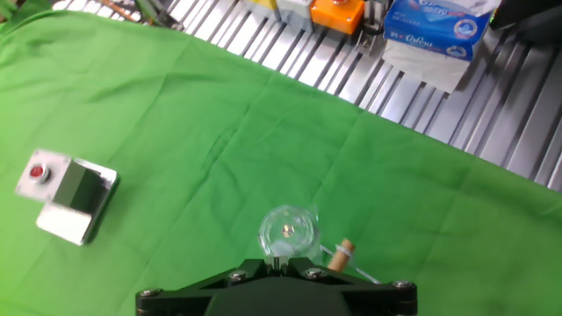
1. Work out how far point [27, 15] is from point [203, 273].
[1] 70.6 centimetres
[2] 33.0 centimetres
[1]
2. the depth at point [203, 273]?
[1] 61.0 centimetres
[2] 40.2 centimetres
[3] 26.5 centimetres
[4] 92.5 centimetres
[1]
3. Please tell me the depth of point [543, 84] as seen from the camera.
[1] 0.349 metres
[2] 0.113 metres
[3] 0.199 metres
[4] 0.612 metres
[4]
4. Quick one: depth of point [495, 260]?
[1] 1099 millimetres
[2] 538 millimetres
[2]
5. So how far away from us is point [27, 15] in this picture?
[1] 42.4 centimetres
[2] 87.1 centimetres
[2]
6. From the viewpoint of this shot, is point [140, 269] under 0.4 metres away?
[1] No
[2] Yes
[1]
